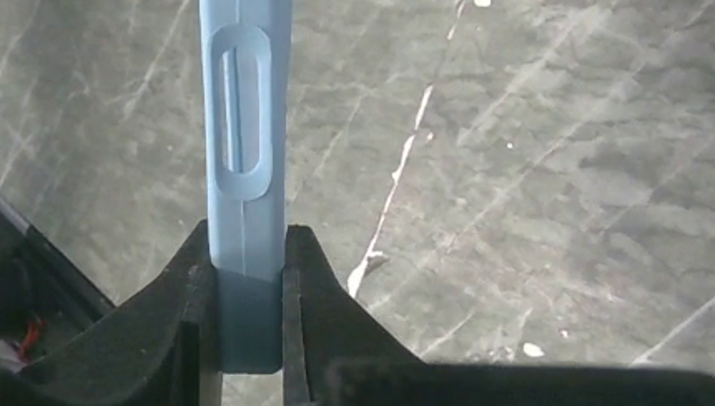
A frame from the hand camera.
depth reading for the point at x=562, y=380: 3.6 centimetres
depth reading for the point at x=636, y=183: 27.2 centimetres
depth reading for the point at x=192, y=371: 8.9 centimetres
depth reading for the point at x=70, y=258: 49.1 centimetres
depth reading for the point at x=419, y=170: 32.3 centimetres
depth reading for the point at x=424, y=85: 31.7 centimetres
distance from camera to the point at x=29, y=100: 50.9 centimetres
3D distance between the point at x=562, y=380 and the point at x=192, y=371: 6.2 centimetres
